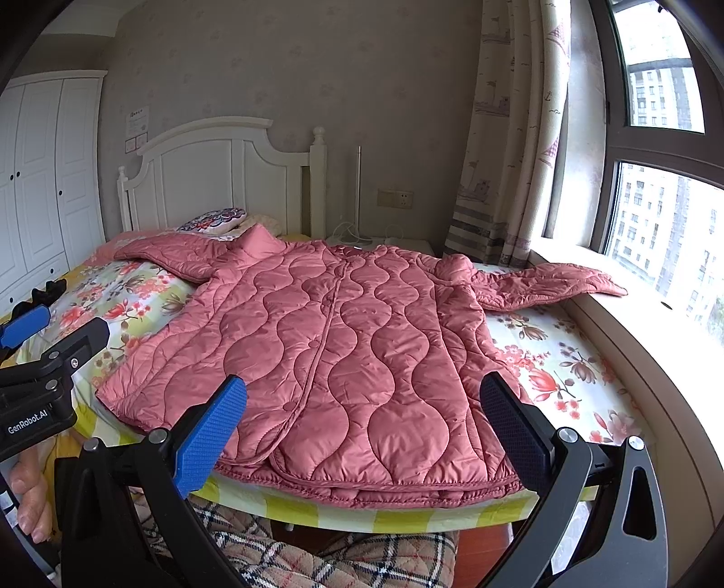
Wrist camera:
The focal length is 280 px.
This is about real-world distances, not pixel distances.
pixel x=568, y=160 to pixel x=349, y=66 straight line = 104.5 cm
pixel x=559, y=501 distance from viewpoint = 4.0 cm
pixel x=397, y=442 camera range = 22.3 cm
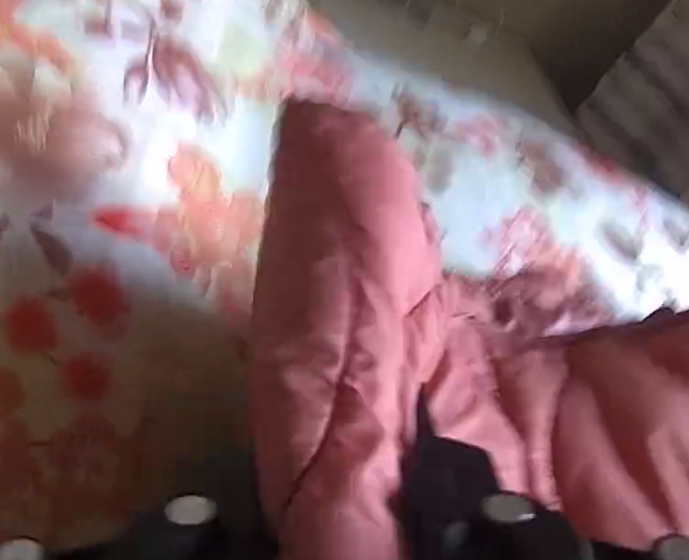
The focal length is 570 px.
pixel x=107, y=162 to pixel x=181, y=291 straight line = 5.3 cm
pixel x=181, y=291 distance from viewpoint = 18.9 cm
pixel x=337, y=531 camera range = 8.3 cm
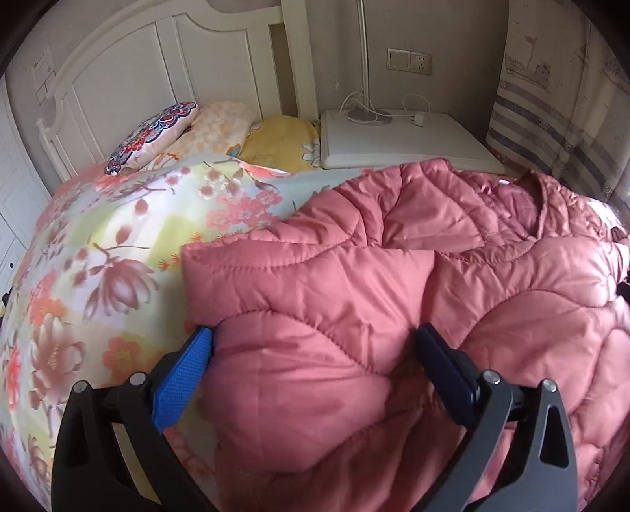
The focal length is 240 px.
pixel x=441, y=76 to pixel x=493, y=271 straight line = 90.5 cm
pixel x=324, y=112 distance from viewpoint = 73.7 cm
pixel x=299, y=50 camera range = 55.2 cm
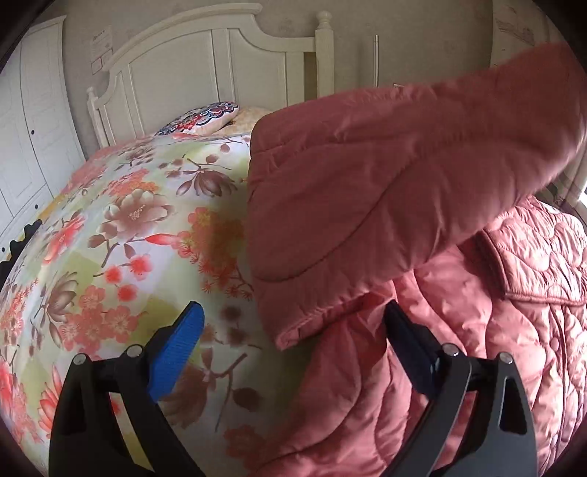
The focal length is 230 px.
pixel x=245, y=420 to pixel x=187, y=169 straight line = 24.3 cm
pixel x=245, y=420 distance from viewpoint = 9.7 cm
pixel x=360, y=361 camera range = 9.2 cm
